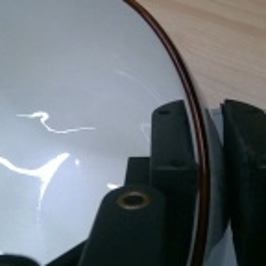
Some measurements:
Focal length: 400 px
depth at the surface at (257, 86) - 25 centimeters
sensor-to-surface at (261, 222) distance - 7 centimeters
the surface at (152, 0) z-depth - 29 centimeters
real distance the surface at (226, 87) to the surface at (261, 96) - 2 centimeters
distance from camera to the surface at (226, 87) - 26 centimeters
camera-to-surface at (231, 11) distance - 28 centimeters
